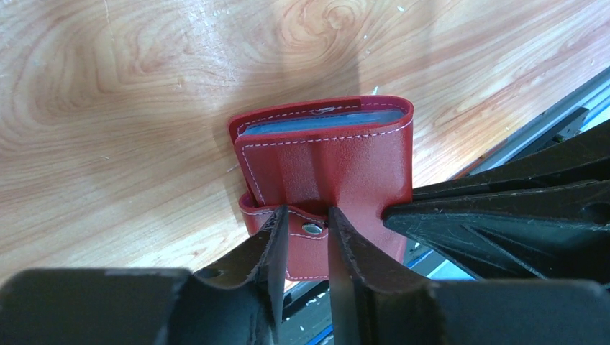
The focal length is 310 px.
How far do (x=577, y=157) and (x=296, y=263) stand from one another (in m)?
0.14

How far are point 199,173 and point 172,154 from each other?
0.61 inches

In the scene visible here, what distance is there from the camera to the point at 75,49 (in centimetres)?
9.1

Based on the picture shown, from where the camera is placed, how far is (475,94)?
0.782ft

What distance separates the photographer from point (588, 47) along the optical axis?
12.86 inches

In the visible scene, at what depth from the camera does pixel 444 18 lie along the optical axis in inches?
6.94

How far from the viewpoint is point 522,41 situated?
0.788ft

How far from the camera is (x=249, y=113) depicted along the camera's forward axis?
0.432 feet

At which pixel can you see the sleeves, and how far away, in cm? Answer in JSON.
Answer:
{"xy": [317, 121], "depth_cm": 13.1}

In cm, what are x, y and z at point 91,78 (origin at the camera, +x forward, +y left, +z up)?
(9.7, 6.9, 3.1)

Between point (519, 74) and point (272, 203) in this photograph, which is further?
point (519, 74)

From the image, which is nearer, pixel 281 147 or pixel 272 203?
pixel 281 147

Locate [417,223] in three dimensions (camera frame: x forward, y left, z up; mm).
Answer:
(146, -50, -22)

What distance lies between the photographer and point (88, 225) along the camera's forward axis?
119 millimetres

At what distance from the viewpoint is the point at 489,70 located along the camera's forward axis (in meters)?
0.23

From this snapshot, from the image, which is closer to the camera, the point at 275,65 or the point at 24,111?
the point at 24,111

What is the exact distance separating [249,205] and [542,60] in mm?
294
